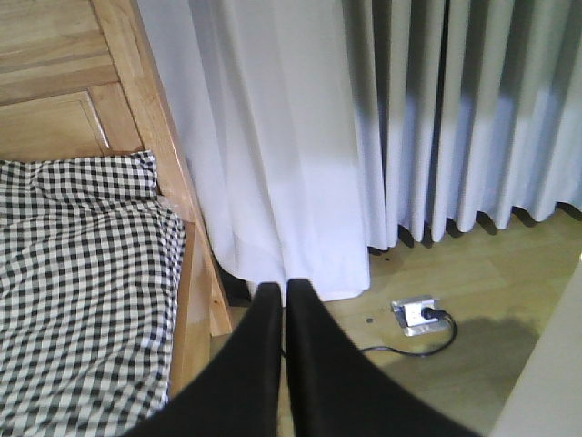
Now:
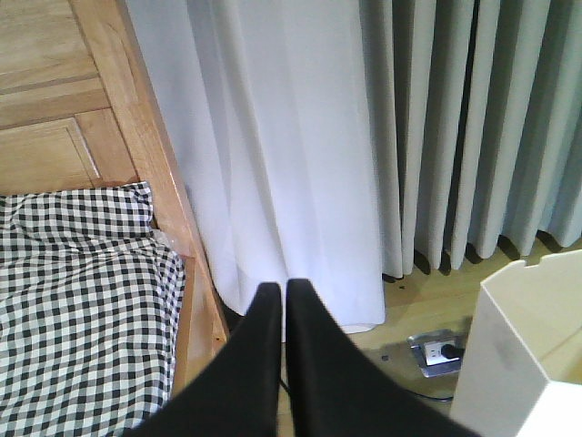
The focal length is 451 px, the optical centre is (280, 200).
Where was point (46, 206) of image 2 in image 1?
[62, 171]
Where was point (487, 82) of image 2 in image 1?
[461, 64]
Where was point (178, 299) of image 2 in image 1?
[180, 254]
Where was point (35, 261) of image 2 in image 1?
[53, 217]
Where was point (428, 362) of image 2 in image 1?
[409, 323]
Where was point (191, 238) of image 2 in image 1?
[191, 204]
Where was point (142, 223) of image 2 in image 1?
[147, 188]
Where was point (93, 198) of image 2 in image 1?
[103, 164]
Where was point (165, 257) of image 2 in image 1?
[167, 217]
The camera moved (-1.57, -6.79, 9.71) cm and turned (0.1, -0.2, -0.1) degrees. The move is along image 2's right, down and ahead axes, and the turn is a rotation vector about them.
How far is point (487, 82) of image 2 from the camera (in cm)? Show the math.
In image 1: (461, 64)
Lens distortion: small
Corrected for the turn = (461, 64) rotated by (-0.1, 0.2, 0.1) degrees = (463, 65)
Parallax in x = 463 − 487 = -24 px
Pixels from centre = 463 − 280 = 183 px
Depth = (focal length × move right − pixels from centre × move ahead) ÷ parallax = (451 × (-1.57) − 183 × 9.71) ÷ (-24) = (-708.07 − 1776.93) ÷ (-24) = -2485 ÷ (-24) = 103.5 cm
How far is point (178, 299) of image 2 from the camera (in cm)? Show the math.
In image 1: (180, 254)
Lens distortion: small
Corrected for the turn = (180, 254) rotated by (-0.1, 0.2, 0.1) degrees = (182, 255)
Parallax in y = 255 − 299 = -44 px
Pixels from centre = 255 − 200 = 55 px
Depth = (focal length × move down − pixels from centre × move ahead) ÷ parallax = (451 × (-6.79) − 55 × 9.71) ÷ (-44) = (-3062.29 − 534.05) ÷ (-44) = -3596.34 ÷ (-44) = 81.7 cm
